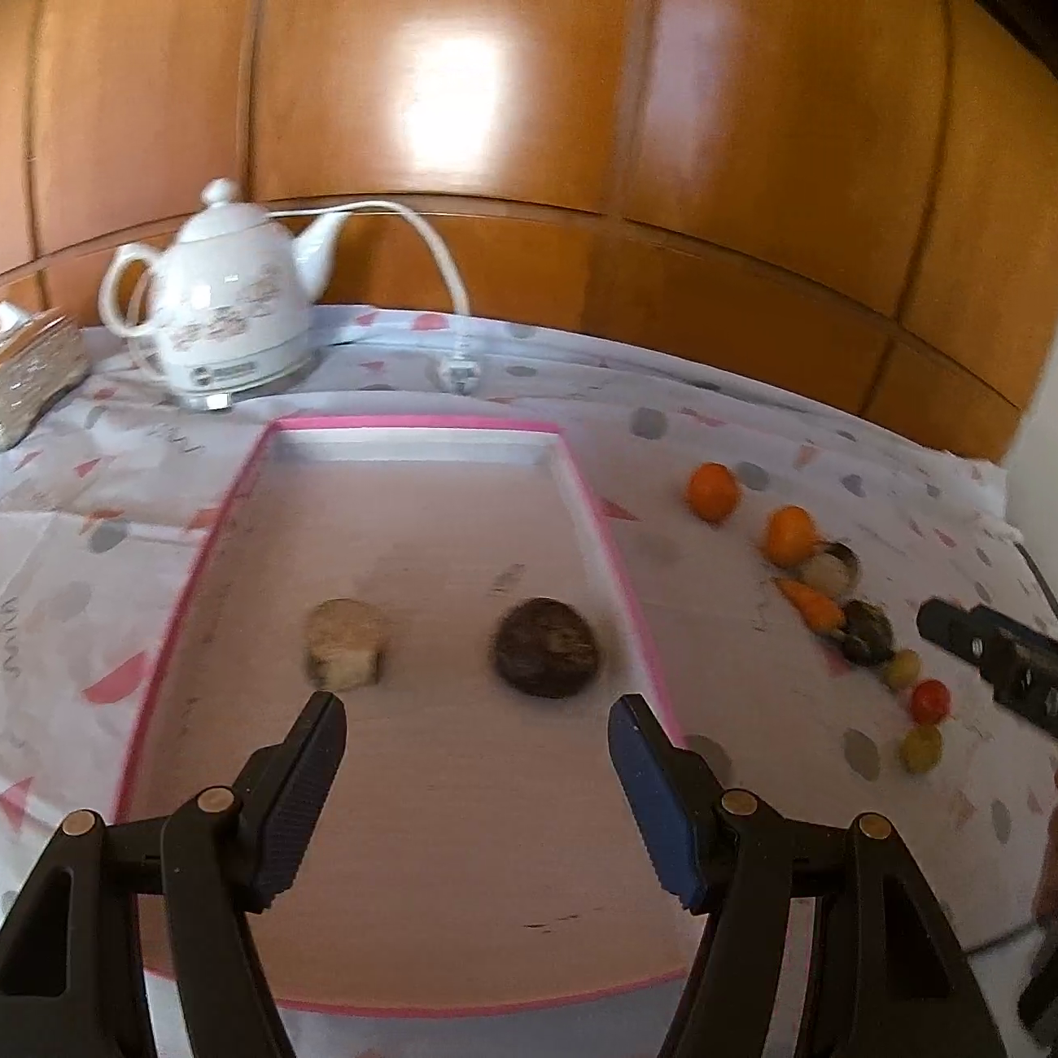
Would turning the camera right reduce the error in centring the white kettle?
no
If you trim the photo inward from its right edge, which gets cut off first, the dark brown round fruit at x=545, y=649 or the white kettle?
the dark brown round fruit
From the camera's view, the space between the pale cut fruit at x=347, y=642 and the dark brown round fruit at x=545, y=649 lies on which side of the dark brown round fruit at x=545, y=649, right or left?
left
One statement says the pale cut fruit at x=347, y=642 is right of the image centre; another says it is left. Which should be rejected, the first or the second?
the first
